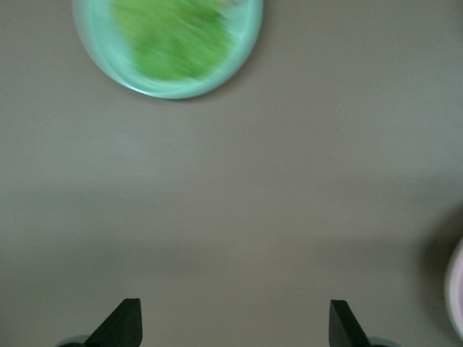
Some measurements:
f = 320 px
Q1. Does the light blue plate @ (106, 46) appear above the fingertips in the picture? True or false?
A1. True.

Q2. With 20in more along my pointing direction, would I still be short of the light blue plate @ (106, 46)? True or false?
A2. False.

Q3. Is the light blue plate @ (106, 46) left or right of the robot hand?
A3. Left.

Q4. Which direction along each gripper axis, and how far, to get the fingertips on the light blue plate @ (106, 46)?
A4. 6.0in to the left / 8.3in up / 8.0in forward.

